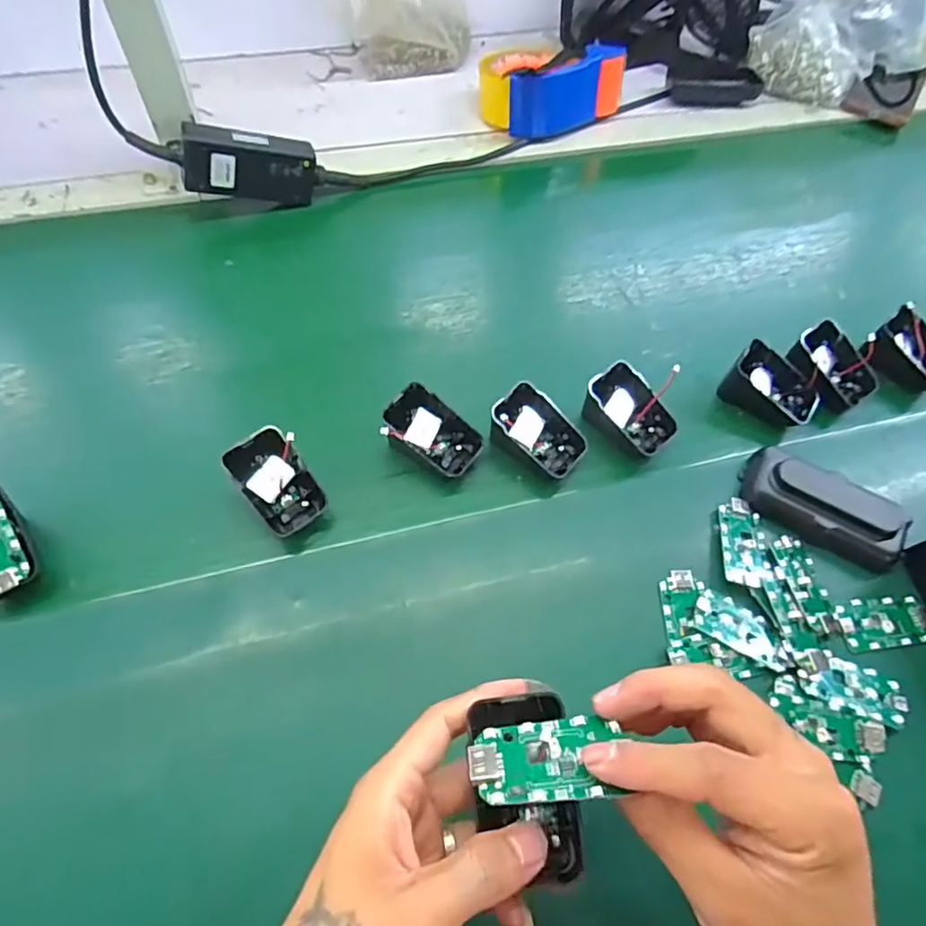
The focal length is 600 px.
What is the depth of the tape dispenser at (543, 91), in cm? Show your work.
Edge pixels: (478, 97), (622, 84)
Real span: about 16.2 cm
Apparent span = sqrt((622 - 478)^2 + (97 - 84)^2) = 145 px
Distance = focal length * real span / apparent span = 600 * 16.2 / 145 = 67.0 cm
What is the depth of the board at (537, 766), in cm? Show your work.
Edge pixels: (467, 749), (625, 736)
Real span: about 6.2 cm
Apparent span = sqrt((625 - 467)^2 + (749 - 736)^2) = 159 px
Distance = focal length * real span / apparent span = 600 * 6.2 / 159 = 23.4 cm
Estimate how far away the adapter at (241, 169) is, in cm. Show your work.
Edge pixels: (182, 155), (316, 176)
Real span: about 12.7 cm
Apparent span = sqrt((316 - 182)^2 + (176 - 155)^2) = 136 px
Distance = focal length * real span / apparent span = 600 * 12.7 / 136 = 56.0 cm
